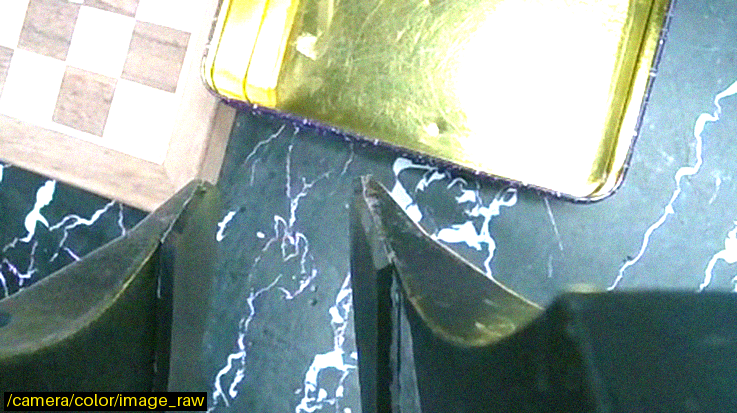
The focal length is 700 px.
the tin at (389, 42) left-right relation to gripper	Right
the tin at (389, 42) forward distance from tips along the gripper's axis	6 inches
